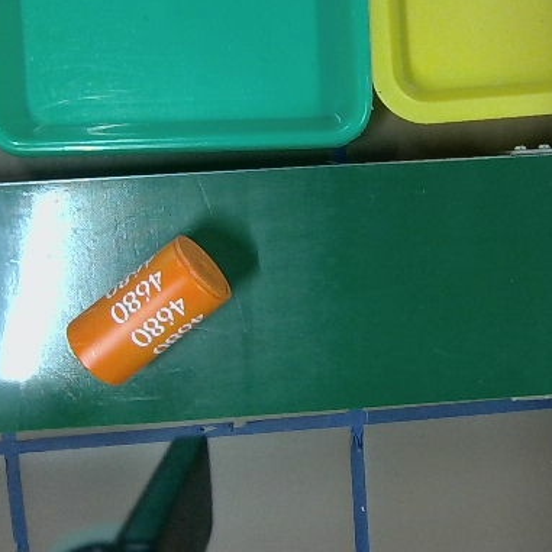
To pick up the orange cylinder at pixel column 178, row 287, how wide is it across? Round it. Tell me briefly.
5 cm wide.
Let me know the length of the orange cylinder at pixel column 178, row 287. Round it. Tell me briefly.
Maybe 9 cm.
